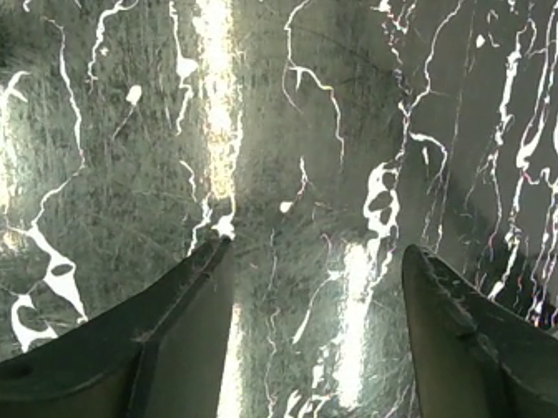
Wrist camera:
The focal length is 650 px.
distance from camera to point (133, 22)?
Its depth is about 210 millimeters.

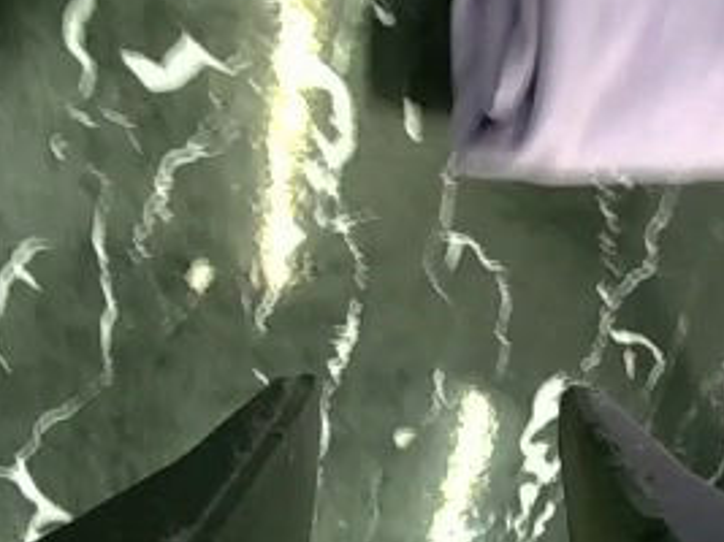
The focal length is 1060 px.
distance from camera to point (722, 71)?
Its depth is about 259 millimeters.

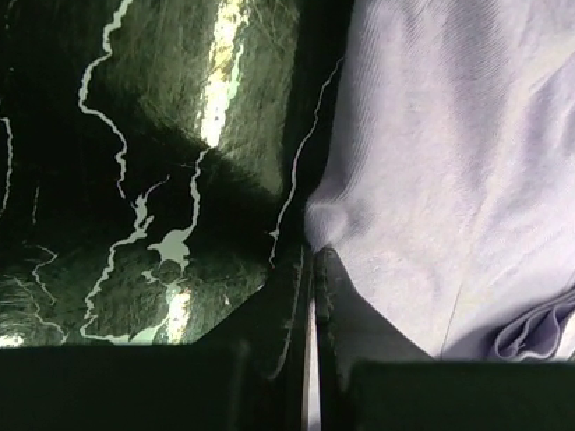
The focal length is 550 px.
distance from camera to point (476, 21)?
Its depth is about 124 millimeters.

